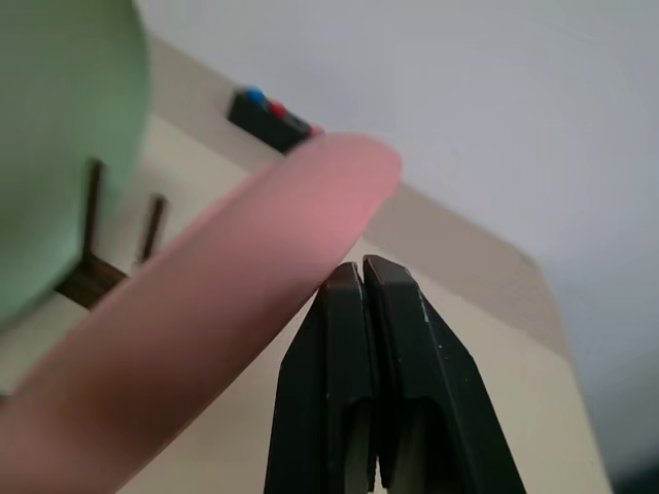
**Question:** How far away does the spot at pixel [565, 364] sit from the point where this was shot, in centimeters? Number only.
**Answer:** 45.3

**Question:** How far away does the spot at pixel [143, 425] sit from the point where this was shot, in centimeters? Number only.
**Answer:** 7.2

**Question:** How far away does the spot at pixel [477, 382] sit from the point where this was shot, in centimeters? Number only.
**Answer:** 6.3

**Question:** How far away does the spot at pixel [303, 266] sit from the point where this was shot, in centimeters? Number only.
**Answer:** 8.2

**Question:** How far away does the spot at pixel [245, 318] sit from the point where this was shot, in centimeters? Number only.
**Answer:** 7.6

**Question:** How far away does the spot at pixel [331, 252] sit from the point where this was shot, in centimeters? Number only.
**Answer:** 8.5

